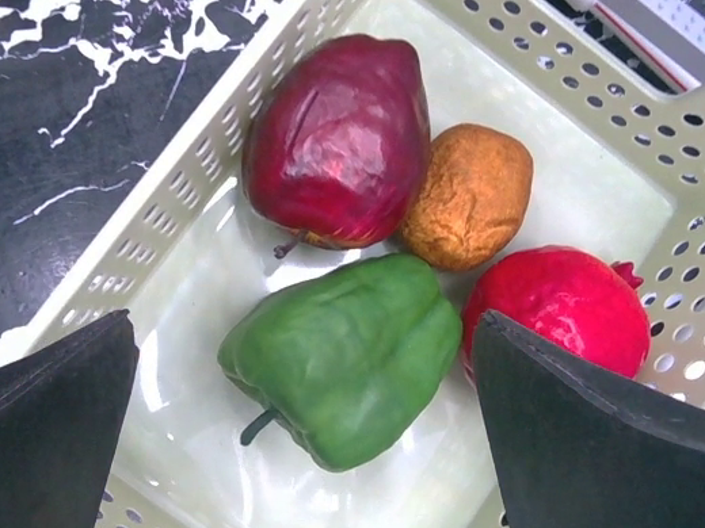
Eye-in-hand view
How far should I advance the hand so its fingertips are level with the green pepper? 2 cm
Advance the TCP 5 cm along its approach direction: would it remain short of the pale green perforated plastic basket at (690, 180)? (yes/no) Yes
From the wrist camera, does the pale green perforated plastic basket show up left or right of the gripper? Right
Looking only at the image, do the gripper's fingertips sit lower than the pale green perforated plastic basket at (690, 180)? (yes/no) Yes
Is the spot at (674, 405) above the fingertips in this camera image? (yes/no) No
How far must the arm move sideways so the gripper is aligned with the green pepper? 2 cm right
